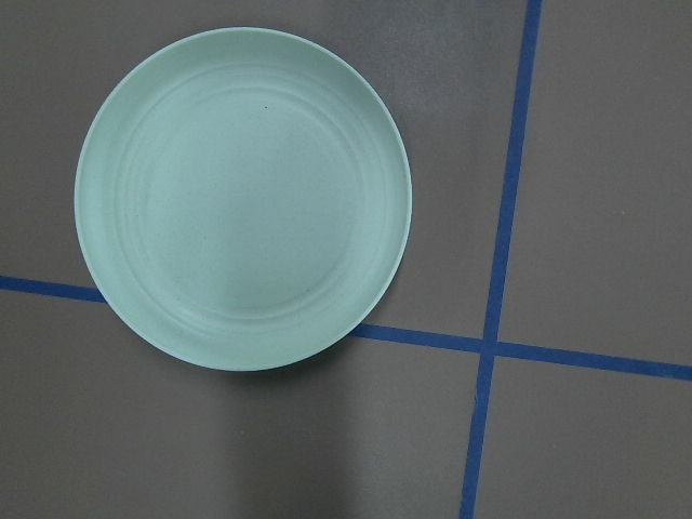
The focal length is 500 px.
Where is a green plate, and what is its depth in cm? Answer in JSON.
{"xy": [243, 183], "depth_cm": 35.9}
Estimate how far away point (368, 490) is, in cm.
36.2
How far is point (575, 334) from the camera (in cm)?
35.1
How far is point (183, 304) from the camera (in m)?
0.36
